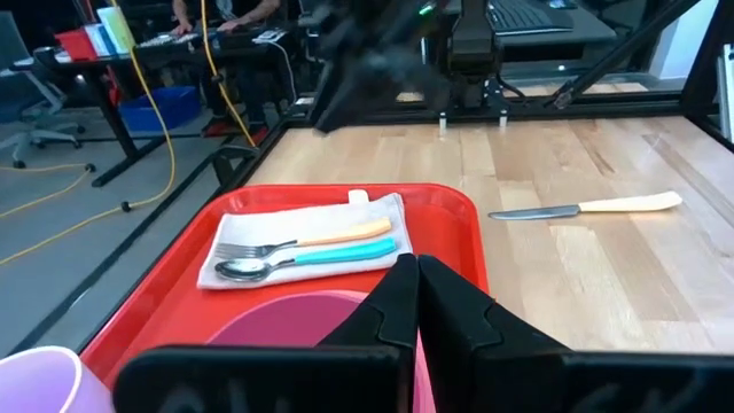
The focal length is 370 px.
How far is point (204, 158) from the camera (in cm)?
245.2
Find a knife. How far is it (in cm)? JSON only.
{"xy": [661, 201], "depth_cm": 43.0}
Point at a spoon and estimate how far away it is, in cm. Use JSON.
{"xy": [243, 270], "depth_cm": 40.2}
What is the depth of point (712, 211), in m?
0.424
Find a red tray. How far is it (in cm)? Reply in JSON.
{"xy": [172, 313], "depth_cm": 37.3}
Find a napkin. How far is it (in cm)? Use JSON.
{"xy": [276, 227], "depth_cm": 46.2}
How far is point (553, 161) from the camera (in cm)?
54.5
